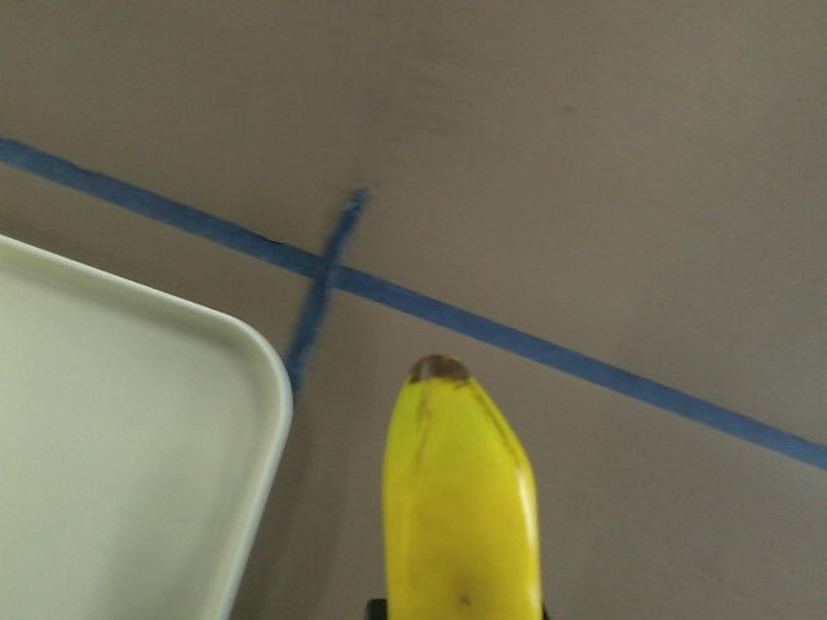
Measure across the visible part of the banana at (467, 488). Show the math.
Physical size ≈ 3.6 cm
Edges: (383, 492), (534, 485)
Apparent size = sqrt((534 - 383)^2 + (492 - 485)^2) = 151 px
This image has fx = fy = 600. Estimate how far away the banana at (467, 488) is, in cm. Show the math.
Depth = focal length * physical size / apparent size = 600 * 3.6 / 151 = 14.3 cm
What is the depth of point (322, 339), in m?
0.24
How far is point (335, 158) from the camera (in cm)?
25.3
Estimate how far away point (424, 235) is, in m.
0.26
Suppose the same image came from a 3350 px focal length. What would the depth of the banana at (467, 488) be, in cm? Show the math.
Depth = focal length * physical size / apparent size = 3350 * 3.6 / 151 = 79.9 cm
